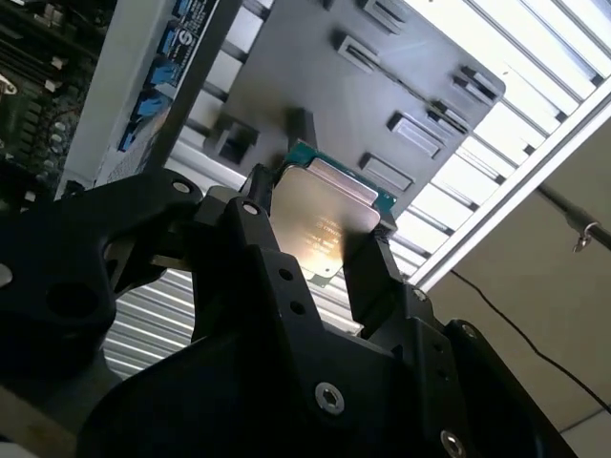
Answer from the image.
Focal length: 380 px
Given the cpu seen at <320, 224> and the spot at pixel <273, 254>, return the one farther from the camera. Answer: Looking at the cpu seen at <320, 224> and the spot at pixel <273, 254>, the one further back is the cpu seen at <320, 224>.
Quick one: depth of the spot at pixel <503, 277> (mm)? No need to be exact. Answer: The depth of the spot at pixel <503, 277> is 1570 mm.
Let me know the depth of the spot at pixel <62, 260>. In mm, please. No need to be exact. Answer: In camera coordinates, the spot at pixel <62, 260> has a depth of 67 mm.
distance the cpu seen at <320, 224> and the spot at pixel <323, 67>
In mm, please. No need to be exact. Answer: The cpu seen at <320, 224> and the spot at pixel <323, 67> are 242 mm apart.
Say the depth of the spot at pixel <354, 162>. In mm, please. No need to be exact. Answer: The z-distance from the camera to the spot at pixel <354, 162> is 383 mm.
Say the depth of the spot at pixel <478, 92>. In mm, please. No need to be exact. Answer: The spot at pixel <478, 92> lies at roughly 327 mm from the camera.
